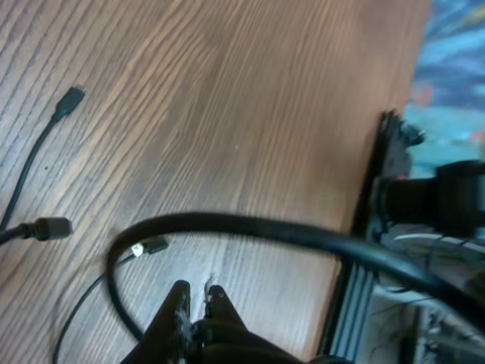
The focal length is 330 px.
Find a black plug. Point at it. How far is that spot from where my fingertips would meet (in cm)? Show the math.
Where the fingertips would meet: pixel (199, 298), depth ≈ 9.5 cm
Black plug: pixel (73, 97), depth ≈ 27.1 cm
Forward = object depth − fingertip depth = 27.1 − 9.5 = 17.6 cm
Right of the fingertips ≈ -10.6 cm
Down from the fingertips ≈ -10.4 cm
Distance = √(forward² + right² + down²) = √(17.6² + (-10.6)² + (-10.4)²) = 23.0 cm
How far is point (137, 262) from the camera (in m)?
0.296
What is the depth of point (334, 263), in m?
0.444
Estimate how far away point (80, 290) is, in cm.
26.8
